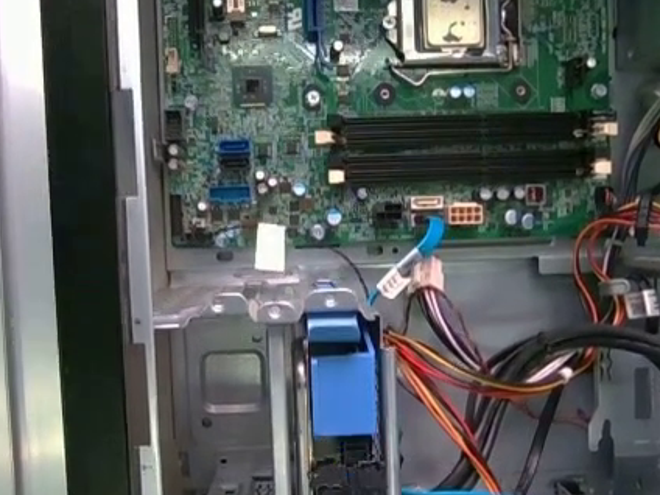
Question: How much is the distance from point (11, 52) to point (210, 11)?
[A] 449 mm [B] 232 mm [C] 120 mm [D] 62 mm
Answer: [C]

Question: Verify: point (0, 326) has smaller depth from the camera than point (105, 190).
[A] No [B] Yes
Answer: [A]

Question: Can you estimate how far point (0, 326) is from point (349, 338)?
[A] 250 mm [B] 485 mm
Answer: [A]

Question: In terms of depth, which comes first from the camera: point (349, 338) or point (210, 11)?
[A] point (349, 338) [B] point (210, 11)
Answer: [A]

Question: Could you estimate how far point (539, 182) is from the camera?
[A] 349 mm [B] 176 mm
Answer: [A]

